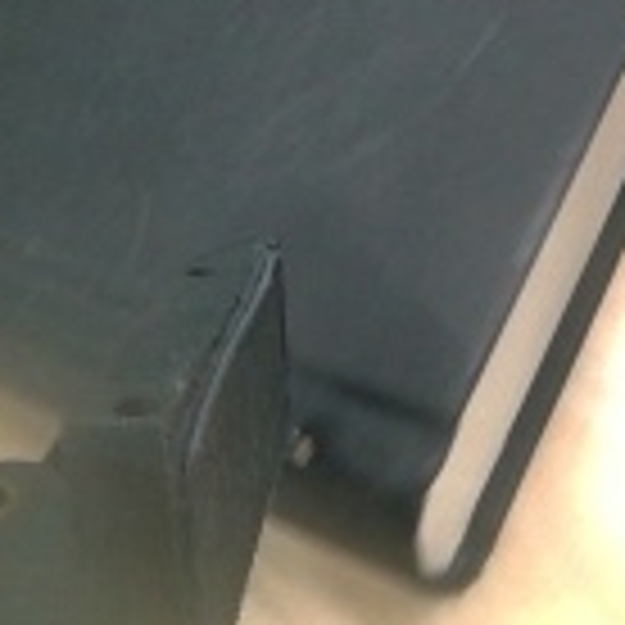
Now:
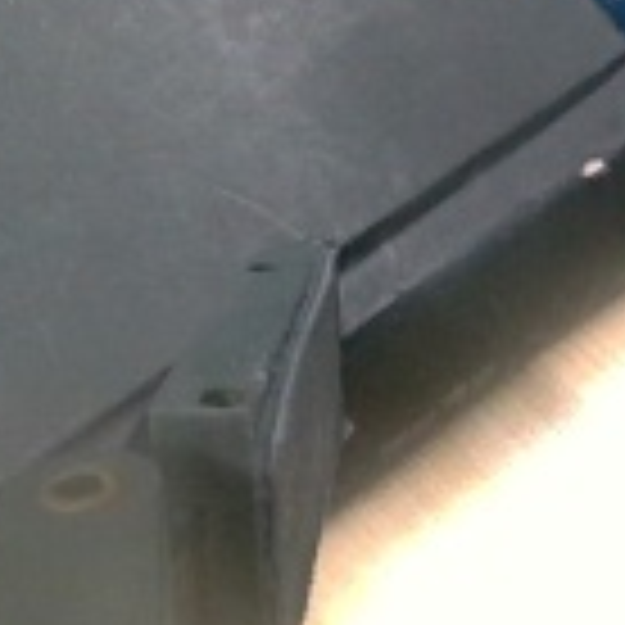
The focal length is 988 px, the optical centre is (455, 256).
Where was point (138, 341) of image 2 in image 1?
out of view
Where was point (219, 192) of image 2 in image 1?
out of view
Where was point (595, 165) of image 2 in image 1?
moved
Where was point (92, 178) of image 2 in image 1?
out of view
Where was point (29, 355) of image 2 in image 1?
out of view
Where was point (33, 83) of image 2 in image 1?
out of view
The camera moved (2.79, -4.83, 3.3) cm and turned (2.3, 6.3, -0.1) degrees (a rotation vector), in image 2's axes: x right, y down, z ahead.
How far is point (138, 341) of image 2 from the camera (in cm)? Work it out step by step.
Same point in image 1: out of view, so can't triangulate
Estimated depth ≈ 9.2 cm
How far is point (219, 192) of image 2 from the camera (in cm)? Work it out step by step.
Same point in image 1: out of view, so can't triangulate
Estimated depth ≈ 10.1 cm
